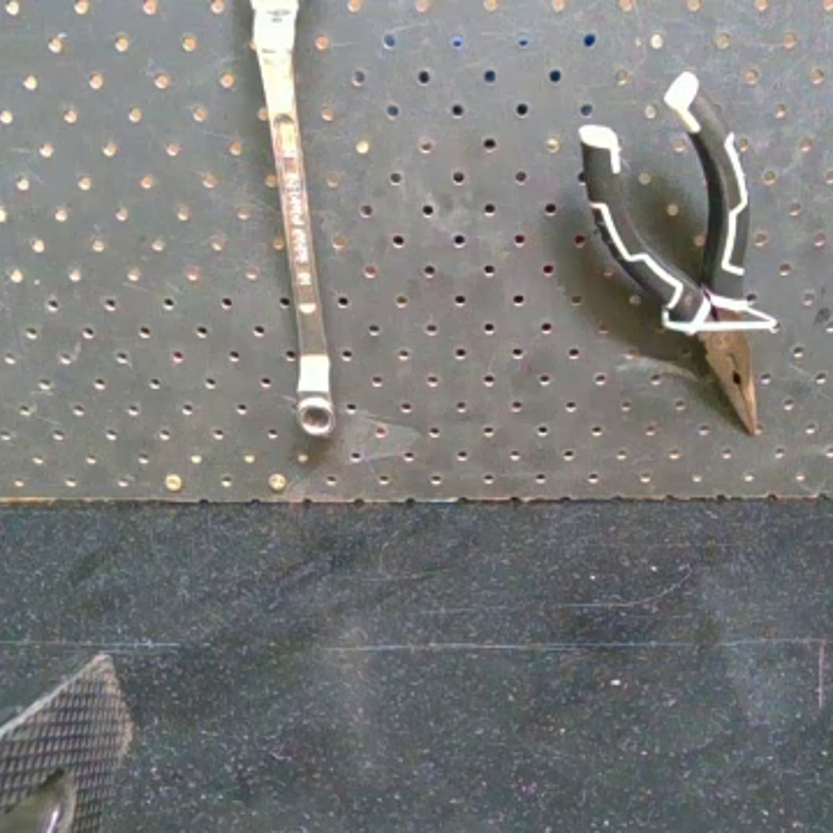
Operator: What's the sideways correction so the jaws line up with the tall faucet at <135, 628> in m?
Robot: I don't see any tall faucet in this image.
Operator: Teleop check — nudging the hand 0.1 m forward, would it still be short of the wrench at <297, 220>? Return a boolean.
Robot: true
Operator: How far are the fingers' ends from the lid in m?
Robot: I can't find the lid in this picture.
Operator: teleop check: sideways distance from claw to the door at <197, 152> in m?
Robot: I'd need a view that shows the door, and this one doesn't.
